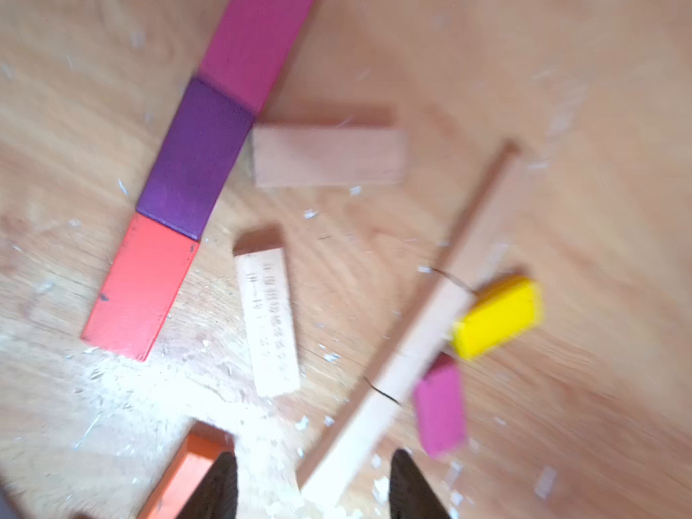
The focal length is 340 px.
- Between the plain wooden block at (298,155) and the orange block at (154,257), how far is it? Reply in plain English.
- The distance is about 8.3 centimeters.
- Report the longest visible dimension of the plain wooden block at (298,155). Reply in plain English.
- Around 8.3 centimeters long.
- Find the depth of the orange block at (154,257). Reply in plain English.
- It's roughly 15.6 centimeters from the lens.
